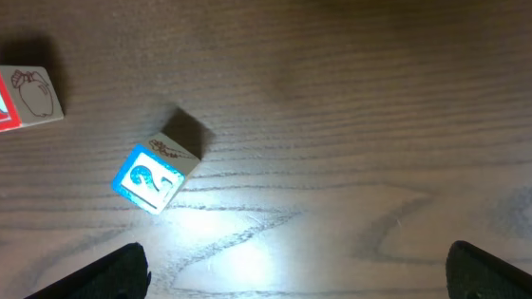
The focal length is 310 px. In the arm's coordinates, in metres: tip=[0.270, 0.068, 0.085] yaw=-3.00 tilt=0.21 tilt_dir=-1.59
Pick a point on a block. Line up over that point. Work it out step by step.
Block: at (155, 173)
Going straight down, the gripper lands at: (287, 176)
Error right in the image ≈ -0.067 m
Error up in the image ≈ 0.011 m
Image right, in the arm's axes = (cos(yaw), sin(yaw)) = (cos(-3.00), sin(-3.00)) = (-0.990, -0.141)
Image up, in the arm's axes = (-sin(yaw), cos(yaw)) = (0.141, -0.990)
Move = error right × image right + error up × image up = -0.067 × (-0.990, -0.141) + 0.011 × (0.141, -0.990) = (0.068, -0.001) m
New position = tip + move = (0.270, 0.068) + (0.068, -0.001) = (0.338, 0.067) m
Length of the move = √(0.068² + (-0.001)²) = 0.068 m
Lined up before the move (within 0.02 m)? 0.068 ≥ 0.02, so no
